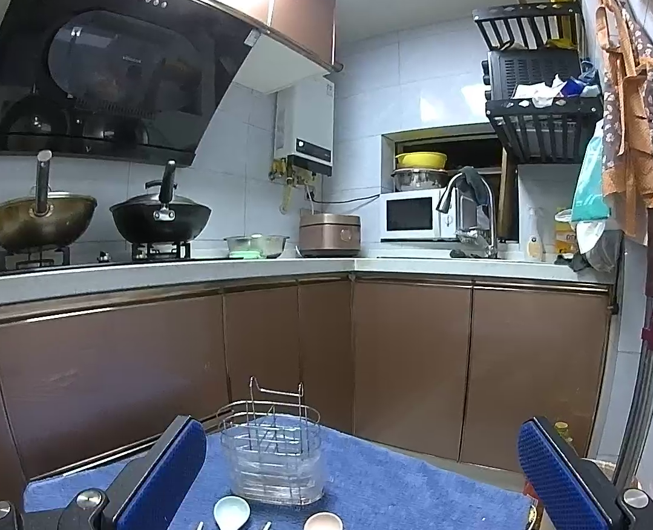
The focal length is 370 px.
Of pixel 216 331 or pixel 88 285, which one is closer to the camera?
pixel 88 285

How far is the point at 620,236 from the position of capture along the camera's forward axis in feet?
2.32

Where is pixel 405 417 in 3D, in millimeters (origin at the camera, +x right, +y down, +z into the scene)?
(282, 554, 1249)

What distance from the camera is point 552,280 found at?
3.124 ft

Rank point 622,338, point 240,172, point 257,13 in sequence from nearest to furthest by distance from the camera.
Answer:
1. point 622,338
2. point 257,13
3. point 240,172

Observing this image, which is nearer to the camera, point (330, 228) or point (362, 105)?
point (330, 228)

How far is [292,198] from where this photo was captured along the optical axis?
1922 mm

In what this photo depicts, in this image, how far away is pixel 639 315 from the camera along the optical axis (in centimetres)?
65.8

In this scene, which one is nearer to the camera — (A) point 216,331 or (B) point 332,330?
(A) point 216,331

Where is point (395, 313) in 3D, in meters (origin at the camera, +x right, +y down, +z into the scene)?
(0.239, 0.167, 1.269)

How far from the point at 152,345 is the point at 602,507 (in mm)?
806

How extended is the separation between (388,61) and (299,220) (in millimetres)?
1048

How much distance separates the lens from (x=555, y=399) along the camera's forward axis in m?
0.93

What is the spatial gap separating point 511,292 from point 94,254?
4.491 feet

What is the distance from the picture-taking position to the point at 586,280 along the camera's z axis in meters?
0.88

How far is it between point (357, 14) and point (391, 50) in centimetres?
29.5

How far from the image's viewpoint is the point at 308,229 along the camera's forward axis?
1797 mm

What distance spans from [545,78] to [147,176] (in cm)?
145.1

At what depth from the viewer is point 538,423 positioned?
3.53 inches

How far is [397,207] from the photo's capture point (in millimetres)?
1832

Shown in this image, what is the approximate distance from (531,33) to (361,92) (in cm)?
109.8

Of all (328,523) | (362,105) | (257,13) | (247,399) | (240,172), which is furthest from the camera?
(362,105)

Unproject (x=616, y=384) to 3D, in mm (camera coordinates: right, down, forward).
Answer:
(723, 277, 686)
